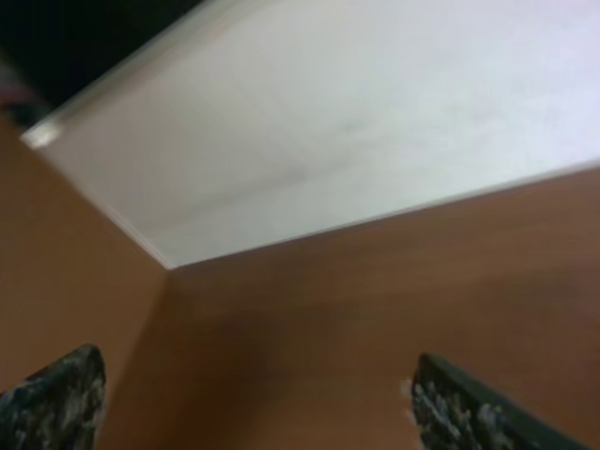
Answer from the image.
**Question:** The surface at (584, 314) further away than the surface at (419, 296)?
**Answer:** No.

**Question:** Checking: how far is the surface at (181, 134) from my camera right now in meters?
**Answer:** 0.626 metres.

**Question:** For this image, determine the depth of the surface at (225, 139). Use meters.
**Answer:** 0.617 metres.

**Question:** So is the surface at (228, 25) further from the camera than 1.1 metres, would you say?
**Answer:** No.

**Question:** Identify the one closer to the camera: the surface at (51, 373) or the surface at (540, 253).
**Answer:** The surface at (51, 373).

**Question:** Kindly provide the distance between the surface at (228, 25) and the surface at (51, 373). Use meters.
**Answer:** 0.506 metres.

